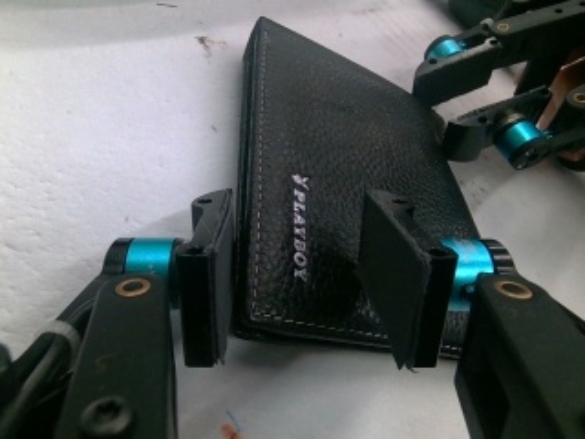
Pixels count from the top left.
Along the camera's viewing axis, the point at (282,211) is 100 millimeters out.
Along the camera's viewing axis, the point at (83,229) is 95 millimeters out.
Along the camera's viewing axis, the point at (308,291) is 92 millimeters out.
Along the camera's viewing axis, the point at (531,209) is 212 millimeters out.
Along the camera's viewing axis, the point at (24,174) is 94 millimeters out.
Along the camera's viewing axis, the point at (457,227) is 146 millimeters out.
